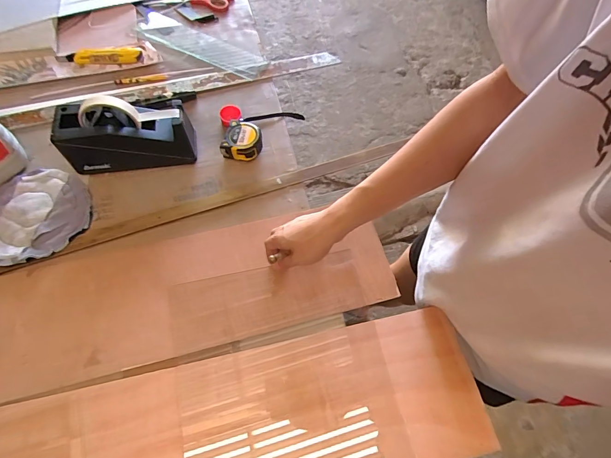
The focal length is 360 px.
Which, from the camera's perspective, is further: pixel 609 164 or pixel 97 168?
pixel 97 168

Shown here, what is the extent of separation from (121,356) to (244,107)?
1.602 ft

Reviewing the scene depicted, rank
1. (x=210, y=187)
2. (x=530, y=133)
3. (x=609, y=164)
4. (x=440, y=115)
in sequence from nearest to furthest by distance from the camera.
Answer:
(x=609, y=164) < (x=530, y=133) < (x=440, y=115) < (x=210, y=187)

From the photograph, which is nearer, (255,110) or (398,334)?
(398,334)

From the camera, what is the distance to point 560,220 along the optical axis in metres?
0.26

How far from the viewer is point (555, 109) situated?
10.06 inches

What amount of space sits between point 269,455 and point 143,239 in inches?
14.44

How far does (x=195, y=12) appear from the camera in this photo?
0.82 meters

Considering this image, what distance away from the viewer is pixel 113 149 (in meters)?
0.58

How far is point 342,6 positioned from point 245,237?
204.8 centimetres

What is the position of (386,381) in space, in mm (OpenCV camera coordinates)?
(113, 214, 498)

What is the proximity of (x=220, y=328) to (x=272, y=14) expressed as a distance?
2026 mm

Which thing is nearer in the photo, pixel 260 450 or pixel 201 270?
pixel 260 450

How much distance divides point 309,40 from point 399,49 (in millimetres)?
497

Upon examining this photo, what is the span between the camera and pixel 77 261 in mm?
548

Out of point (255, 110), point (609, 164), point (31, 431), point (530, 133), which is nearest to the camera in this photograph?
point (609, 164)

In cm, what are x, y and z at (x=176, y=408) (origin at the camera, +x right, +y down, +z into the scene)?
(-17.0, 23.6, 46.8)

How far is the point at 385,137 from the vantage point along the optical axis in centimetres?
168.2

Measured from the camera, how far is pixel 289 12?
6.726 feet

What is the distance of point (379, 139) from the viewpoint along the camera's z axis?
1.69 meters

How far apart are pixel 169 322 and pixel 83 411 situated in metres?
0.15

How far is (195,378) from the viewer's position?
1.577 feet

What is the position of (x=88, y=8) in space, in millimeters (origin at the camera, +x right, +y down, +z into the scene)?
(-479, -488, 784)
